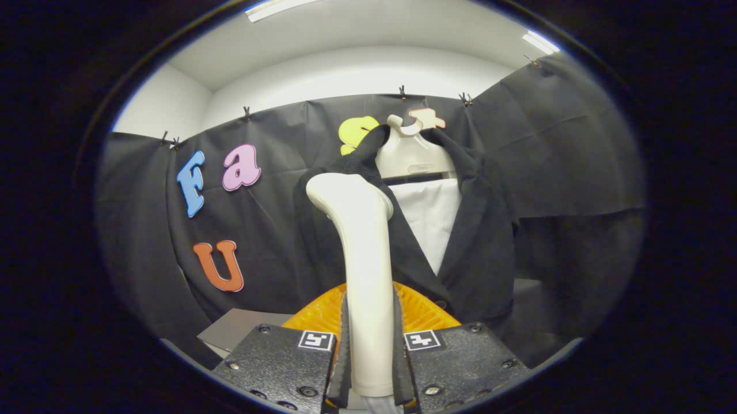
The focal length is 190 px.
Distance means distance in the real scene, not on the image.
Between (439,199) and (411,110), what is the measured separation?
750mm

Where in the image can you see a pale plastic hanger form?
(411,155)

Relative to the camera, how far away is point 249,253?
624 millimetres

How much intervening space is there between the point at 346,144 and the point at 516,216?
0.657 m

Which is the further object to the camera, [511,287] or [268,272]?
[268,272]

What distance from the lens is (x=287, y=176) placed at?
66.0 centimetres

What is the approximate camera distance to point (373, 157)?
0.899 feet

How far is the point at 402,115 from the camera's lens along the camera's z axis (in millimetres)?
771

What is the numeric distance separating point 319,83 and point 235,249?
3.260 ft

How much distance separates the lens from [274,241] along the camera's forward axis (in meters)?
0.647

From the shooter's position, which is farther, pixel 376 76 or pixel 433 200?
pixel 376 76

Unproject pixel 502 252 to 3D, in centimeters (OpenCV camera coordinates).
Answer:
(22.6, 8.8, 25.9)

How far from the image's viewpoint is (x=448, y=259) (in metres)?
0.246

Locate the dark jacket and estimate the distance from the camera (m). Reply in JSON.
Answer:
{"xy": [478, 241], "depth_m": 0.258}

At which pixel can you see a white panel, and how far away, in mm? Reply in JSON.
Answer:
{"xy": [435, 222], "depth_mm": 267}

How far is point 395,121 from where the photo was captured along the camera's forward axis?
11.61 inches

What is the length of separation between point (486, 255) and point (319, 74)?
1.130 m

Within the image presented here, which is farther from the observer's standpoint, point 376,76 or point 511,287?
point 376,76

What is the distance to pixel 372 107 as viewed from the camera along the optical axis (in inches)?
29.11

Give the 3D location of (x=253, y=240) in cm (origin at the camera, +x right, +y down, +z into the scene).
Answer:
(-48.9, 14.6, 63.0)
